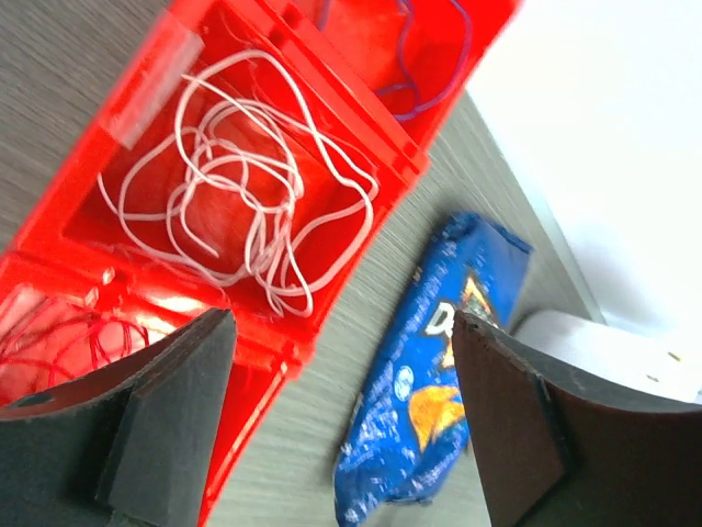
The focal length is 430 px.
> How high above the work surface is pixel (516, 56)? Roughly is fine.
1 in.
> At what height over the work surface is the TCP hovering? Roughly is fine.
6 in.
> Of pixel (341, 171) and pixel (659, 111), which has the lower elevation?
Pixel (341, 171).
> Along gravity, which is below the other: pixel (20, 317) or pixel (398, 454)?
Pixel (20, 317).
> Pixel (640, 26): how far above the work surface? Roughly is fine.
5 in.
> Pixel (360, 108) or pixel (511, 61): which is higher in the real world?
Pixel (360, 108).
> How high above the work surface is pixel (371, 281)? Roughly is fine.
0 in.
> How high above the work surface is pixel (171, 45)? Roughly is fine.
3 in.
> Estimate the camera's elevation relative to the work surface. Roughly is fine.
10 in.
